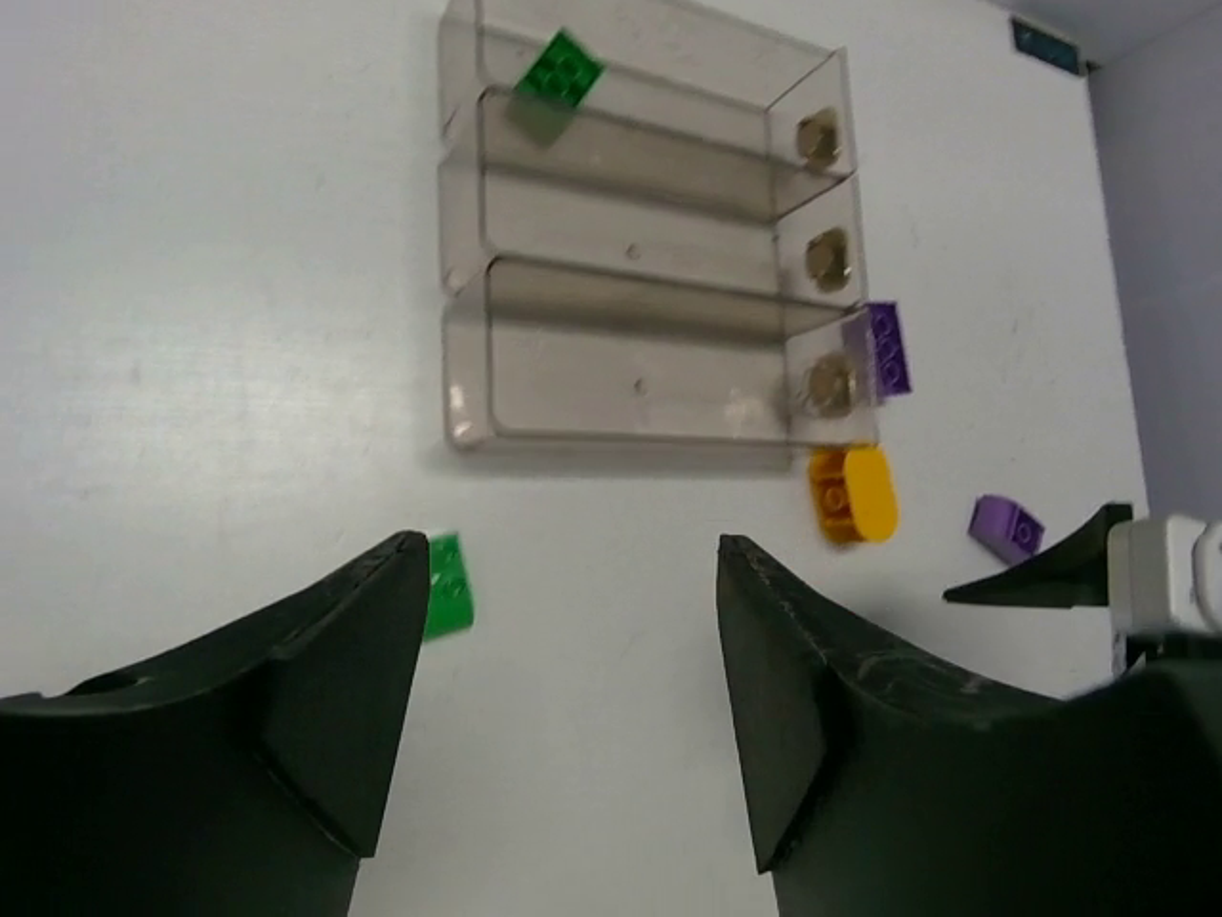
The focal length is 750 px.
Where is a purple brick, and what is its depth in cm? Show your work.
Pixel: (1007, 530)
Opposite edges: (989, 549), (1020, 508)
Apparent size = sqrt((1020 - 989)^2 + (549 - 508)^2) = 51 px
True size: about 3.7 cm
Depth = focal length * true size / apparent size = 750 * 3.7 / 51 = 54.4 cm
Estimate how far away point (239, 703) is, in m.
0.07
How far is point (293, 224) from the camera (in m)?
0.34
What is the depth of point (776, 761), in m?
0.10
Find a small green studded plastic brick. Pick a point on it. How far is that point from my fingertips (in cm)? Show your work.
Where the fingertips would meet: at (569, 550), depth: about 14.9 cm
Small green studded plastic brick: at (451, 606), depth: about 34.0 cm
Ahead = object depth - fingertip depth = 34.0 - 14.9 = 19.1 cm
Right of the fingertips: about -6.1 cm
Down from the fingertips: about 4.7 cm
Distance = sqrt(ahead^2 + right^2 + down^2) = sqrt(19.1^2 + (-6.1)^2 + 4.7^2) = 20.6 cm
